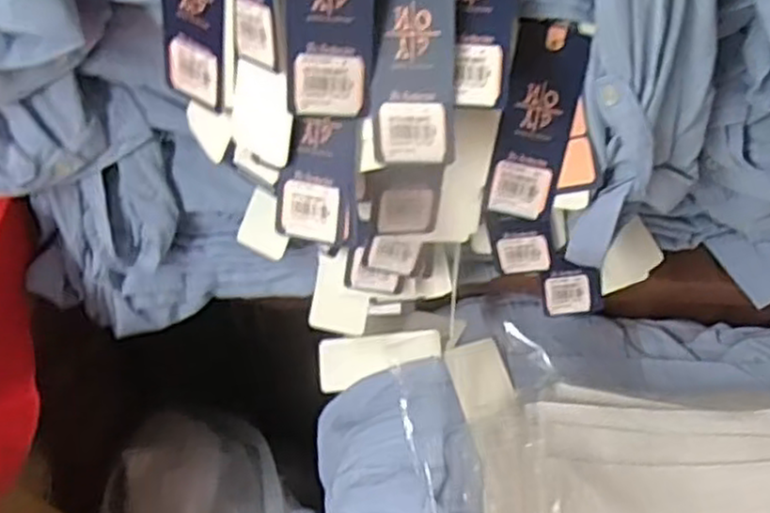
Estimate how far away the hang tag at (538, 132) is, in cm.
45.3
